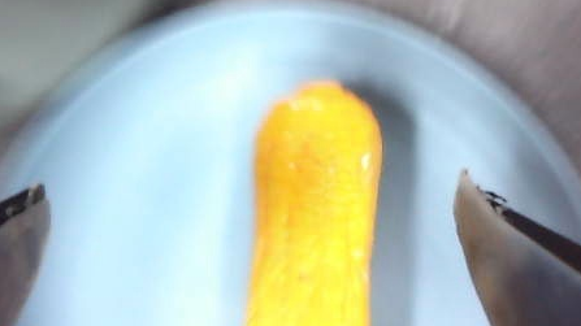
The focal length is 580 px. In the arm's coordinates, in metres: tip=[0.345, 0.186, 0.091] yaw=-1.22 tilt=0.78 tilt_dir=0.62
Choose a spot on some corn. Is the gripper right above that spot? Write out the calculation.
Corn: at (313, 220)
Going straight down, the gripper lands at: (286, 223)
Error right in the image ~ 0.008 m
Error up in the image ~ 0.001 m
Image right, in the arm's axes = (cos(yaw), sin(yaw)) = (cos(-1.22), sin(-1.22)) = (0.344, -0.939)
Image up, in the arm's axes = (-sin(yaw), cos(yaw)) = (0.939, 0.344)
Move = error right * image right + error up * image up = 0.008 * (0.344, -0.939) + 0.001 * (0.939, 0.344) = (0.004, -0.007) m
Target = tip + move = (0.345, 0.186) + (0.004, -0.007) = (0.349, 0.179) m
Distance to move = sqrt(0.004**2 + (-0.007)**2) = 0.008 m
Lined up (within 0.02 m)? 0.008 < 0.02, so yes
